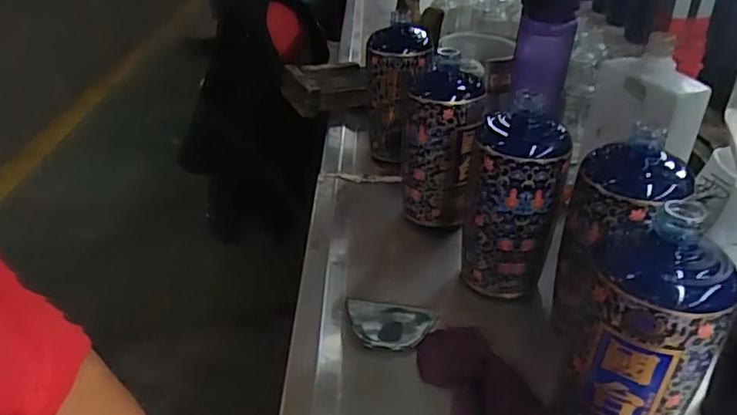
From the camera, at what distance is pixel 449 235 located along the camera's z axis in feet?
2.12

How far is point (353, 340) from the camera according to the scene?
501 millimetres

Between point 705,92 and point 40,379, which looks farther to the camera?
point 705,92

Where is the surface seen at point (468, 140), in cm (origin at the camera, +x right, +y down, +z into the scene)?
(10.1, -6.8, 59.1)

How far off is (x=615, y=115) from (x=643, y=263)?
0.32 metres

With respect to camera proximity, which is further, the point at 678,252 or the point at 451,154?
the point at 451,154

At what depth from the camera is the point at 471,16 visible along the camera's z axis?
1.14 meters

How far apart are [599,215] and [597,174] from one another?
0.04 meters

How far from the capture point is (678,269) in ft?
1.07

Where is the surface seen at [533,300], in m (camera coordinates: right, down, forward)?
(0.155, 0.088, 0.549)

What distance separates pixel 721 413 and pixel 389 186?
0.43 meters

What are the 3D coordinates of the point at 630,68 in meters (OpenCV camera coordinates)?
(0.271, -0.144, 0.600)

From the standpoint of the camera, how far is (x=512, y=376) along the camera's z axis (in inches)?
17.69

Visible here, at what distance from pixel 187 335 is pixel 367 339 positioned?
39.68 inches

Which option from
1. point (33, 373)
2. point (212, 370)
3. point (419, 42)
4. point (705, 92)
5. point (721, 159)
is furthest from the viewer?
point (212, 370)

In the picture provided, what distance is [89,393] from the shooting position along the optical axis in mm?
362

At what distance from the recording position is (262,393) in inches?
43.85

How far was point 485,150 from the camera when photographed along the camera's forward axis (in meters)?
0.50

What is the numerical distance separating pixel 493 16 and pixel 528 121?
64.3cm

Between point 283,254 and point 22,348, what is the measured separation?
3.787 feet

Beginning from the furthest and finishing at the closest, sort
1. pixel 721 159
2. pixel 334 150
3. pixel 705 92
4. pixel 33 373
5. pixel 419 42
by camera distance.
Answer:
pixel 334 150
pixel 419 42
pixel 721 159
pixel 705 92
pixel 33 373

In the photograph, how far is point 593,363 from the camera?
359 millimetres

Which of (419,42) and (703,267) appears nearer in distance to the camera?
(703,267)
